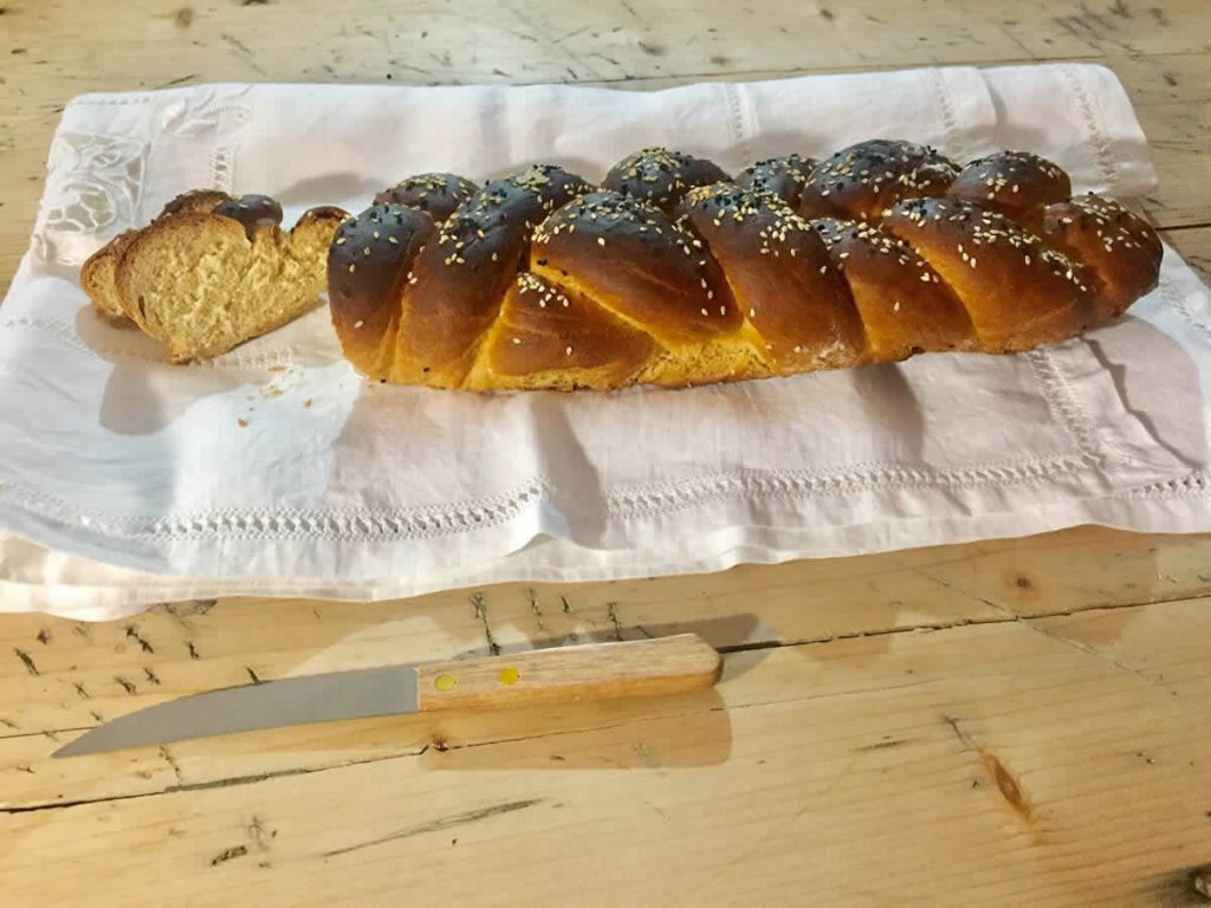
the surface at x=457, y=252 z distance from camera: 549 millimetres
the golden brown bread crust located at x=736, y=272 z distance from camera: 557 millimetres
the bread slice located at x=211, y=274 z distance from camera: 592 millimetres
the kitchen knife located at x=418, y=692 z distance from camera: 498 millimetres
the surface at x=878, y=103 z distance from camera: 699 millimetres
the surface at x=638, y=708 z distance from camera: 506 millimetres
